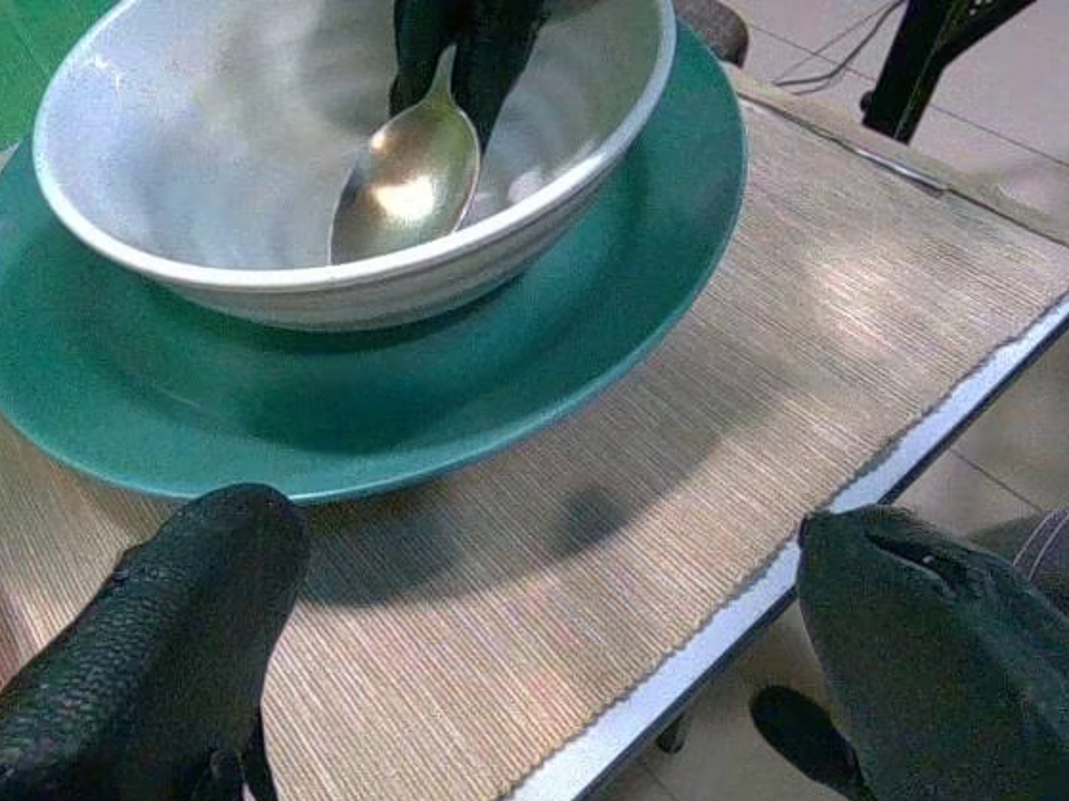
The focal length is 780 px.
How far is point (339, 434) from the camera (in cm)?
18.5
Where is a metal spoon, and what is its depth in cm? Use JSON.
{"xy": [412, 182], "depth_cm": 20.2}
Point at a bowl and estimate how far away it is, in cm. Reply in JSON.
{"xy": [203, 125], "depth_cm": 22.7}
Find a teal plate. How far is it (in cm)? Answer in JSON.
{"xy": [165, 396], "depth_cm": 19.9}
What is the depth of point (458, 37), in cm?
19.7
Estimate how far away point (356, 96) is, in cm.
23.6
